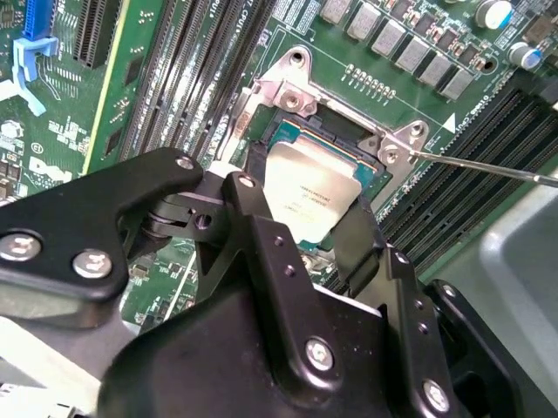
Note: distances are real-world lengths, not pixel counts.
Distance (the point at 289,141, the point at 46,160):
111 mm
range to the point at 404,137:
141 mm
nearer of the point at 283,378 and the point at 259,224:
The point at 283,378
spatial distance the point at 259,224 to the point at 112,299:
38 mm
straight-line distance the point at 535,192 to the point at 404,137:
70 mm
